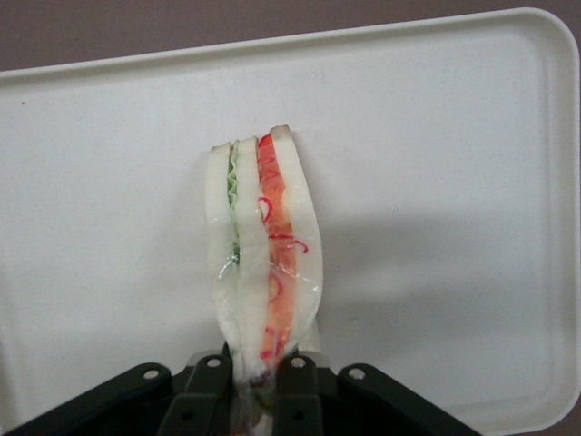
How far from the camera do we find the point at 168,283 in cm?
22.2

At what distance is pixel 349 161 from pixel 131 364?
0.631 feet

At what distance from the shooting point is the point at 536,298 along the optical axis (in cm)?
23.1

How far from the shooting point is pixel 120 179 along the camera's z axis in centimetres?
21.2

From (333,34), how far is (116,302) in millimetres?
210

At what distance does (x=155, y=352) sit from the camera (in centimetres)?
22.8

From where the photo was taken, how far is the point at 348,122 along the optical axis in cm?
21.3

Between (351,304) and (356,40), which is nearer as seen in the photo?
(356,40)

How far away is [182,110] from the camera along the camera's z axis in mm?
208

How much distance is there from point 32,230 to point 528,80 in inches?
12.47

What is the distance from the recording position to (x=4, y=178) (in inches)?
8.26

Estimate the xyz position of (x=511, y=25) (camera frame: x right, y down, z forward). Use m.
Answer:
(0.130, -0.117, 0.208)

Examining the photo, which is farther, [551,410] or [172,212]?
[551,410]

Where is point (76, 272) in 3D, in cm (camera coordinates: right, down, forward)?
(-13.6, 3.1, 21.9)

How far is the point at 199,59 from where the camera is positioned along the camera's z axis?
0.205 meters

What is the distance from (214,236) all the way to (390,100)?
135 mm

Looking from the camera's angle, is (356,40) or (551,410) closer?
(356,40)

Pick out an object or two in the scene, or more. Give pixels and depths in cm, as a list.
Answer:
- sandwich (262,246): 15.1 cm
- tray (455,183): 21.9 cm
